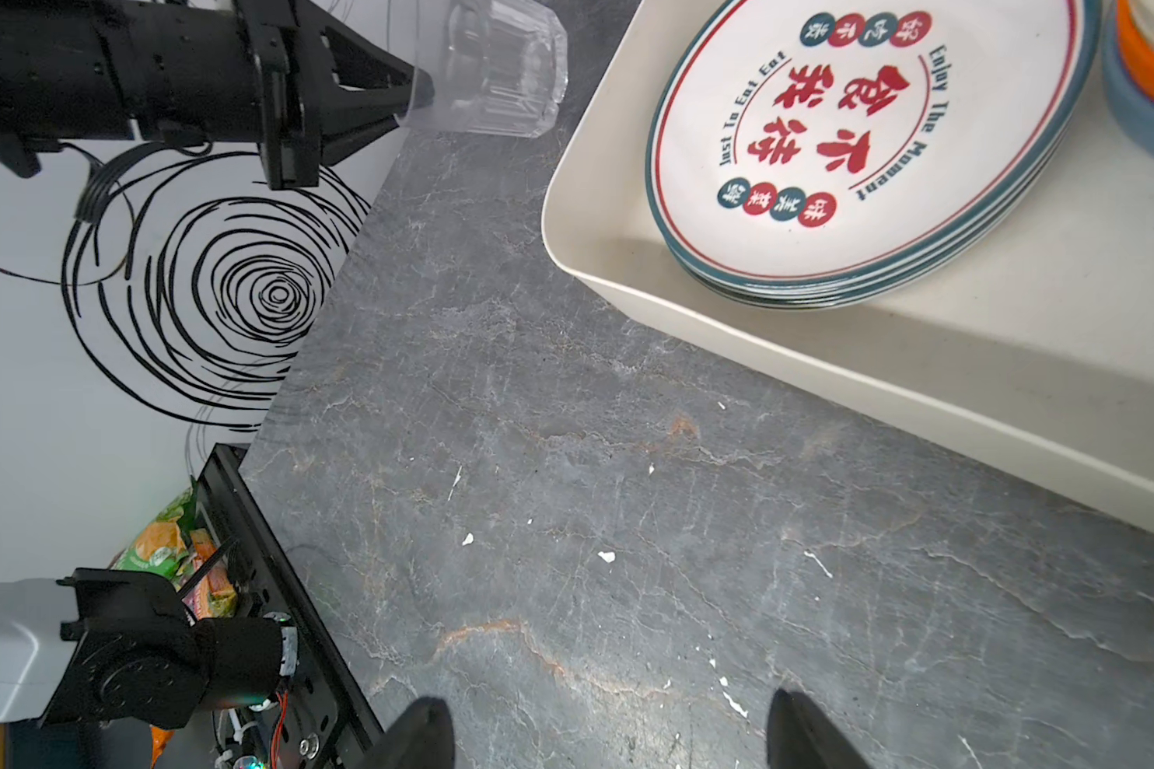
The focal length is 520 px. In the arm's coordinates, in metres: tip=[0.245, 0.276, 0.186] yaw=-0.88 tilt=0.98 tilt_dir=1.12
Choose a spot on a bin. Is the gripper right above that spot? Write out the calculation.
Bin: at (1130, 304)
Going straight down, the gripper lands at: (808, 674)
Gap right in the image ≈ 0.142 m
Gap up in the image ≈ 0.125 m
Image right, in the arm's axes = (cos(yaw), sin(yaw)) = (cos(-0.88), sin(-0.88)) = (0.637, -0.771)
Image up, in the arm's axes = (-sin(yaw), cos(yaw)) = (0.771, 0.637)
Move = gap right × image right + gap up × image up = 0.142 × (0.637, -0.771) + 0.125 × (0.771, 0.637) = (0.187, -0.030) m
Target = tip + move = (0.245, 0.276) + (0.187, -0.030) = (0.432, 0.246) m
Distance to move = √(0.187² + (-0.030)²) = 0.189 m
Lined up (within 0.02 m)? 0.189 ≥ 0.02, so no
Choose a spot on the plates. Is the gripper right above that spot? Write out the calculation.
Plates: at (871, 119)
Going straight down, the gripper lands at: (808, 674)
Gap right in the image ≈ 0.073 m
Gap up in the image ≈ 0.236 m
Image right, in the arm's axes = (cos(yaw), sin(yaw)) = (cos(-0.88), sin(-0.88)) = (0.637, -0.771)
Image up, in the arm's axes = (-sin(yaw), cos(yaw)) = (0.771, 0.637)
Move = gap right × image right + gap up × image up = 0.073 × (0.637, -0.771) + 0.236 × (0.771, 0.637) = (0.228, 0.094) m
Target = tip + move = (0.245, 0.276) + (0.228, 0.094) = (0.473, 0.370) m
Distance to move = √(0.228² + 0.094²) = 0.247 m
Lined up (within 0.02 m)? 0.247 ≥ 0.02, so no
